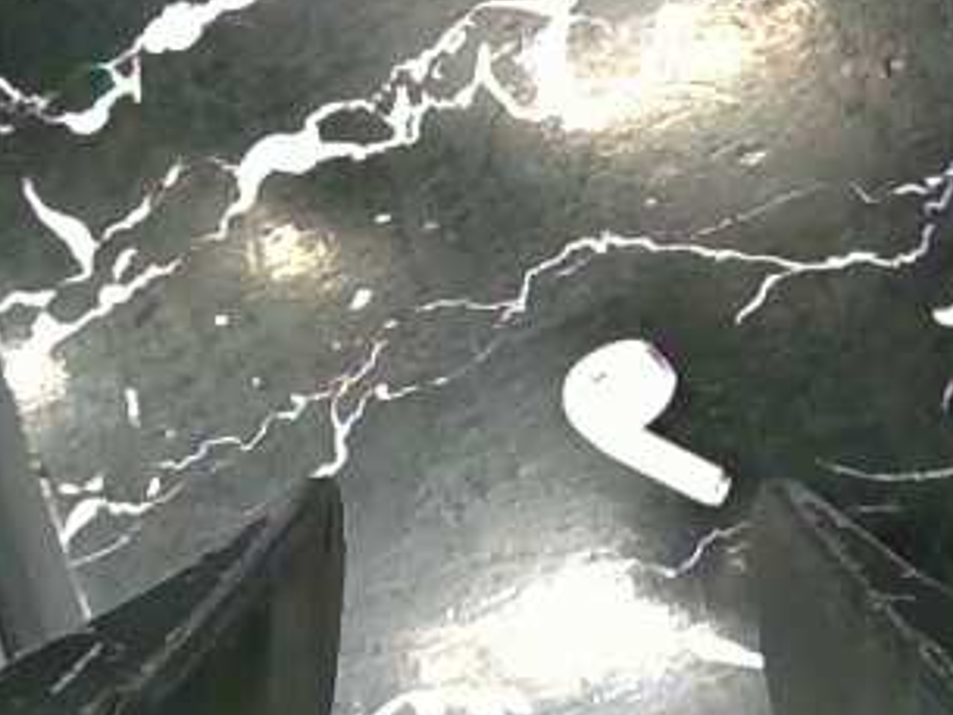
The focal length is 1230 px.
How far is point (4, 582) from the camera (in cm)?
25.7
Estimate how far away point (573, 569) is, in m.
0.214
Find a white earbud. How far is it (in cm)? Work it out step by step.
Location: (620, 388)
Edge pixels: (584, 359), (723, 498)
Size in the image = √((723 - 584)² + (498 - 359)²) = 197 px
Physical size ≈ 3.3 cm
Depth = focal length · physical size / size in the image = 1230 · 3.3 / 197 = 20.6 cm
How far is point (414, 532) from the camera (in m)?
0.223
